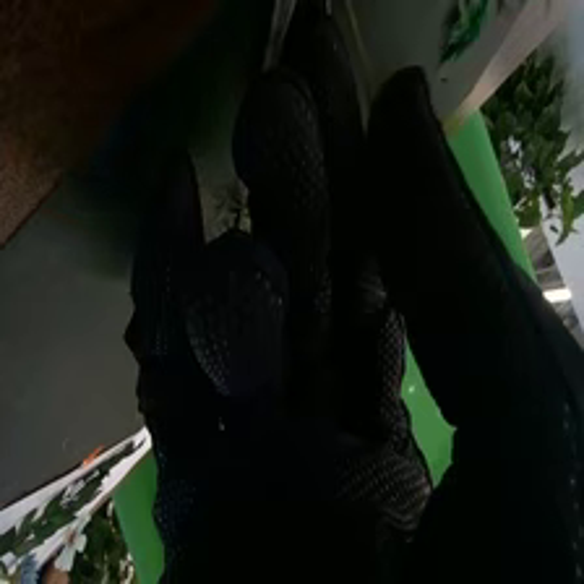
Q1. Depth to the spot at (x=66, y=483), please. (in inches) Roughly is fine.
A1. The spot at (x=66, y=483) sits about 10 inches away.

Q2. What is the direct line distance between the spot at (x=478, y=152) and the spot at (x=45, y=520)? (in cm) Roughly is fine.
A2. It's about 149 centimetres.

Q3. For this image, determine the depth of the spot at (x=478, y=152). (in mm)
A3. Approximately 1260 millimetres.

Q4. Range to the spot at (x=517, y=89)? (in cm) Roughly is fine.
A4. Roughly 228 centimetres.

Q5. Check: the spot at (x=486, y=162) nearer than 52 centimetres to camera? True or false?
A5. false

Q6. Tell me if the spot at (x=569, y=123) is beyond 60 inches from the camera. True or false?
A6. true

